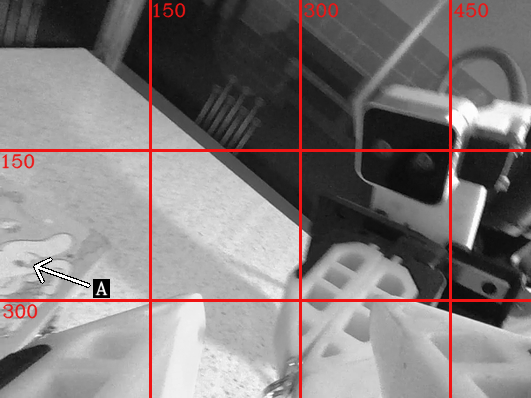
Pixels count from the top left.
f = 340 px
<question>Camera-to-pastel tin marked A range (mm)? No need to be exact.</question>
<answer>Around 282 mm.</answer>
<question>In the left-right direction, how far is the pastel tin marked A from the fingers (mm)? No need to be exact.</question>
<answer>Left: 209 mm.</answer>
